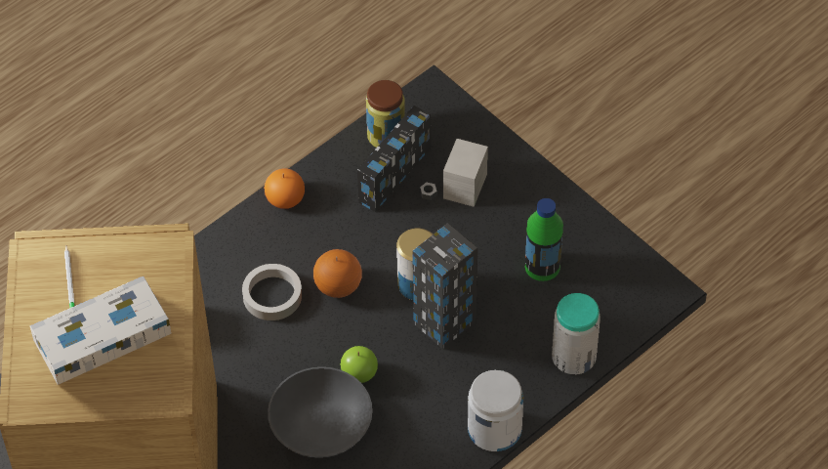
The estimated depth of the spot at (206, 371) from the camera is 11.5 feet.
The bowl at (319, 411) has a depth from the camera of 12.1 feet.
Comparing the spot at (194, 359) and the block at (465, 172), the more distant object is the block at (465, 172).
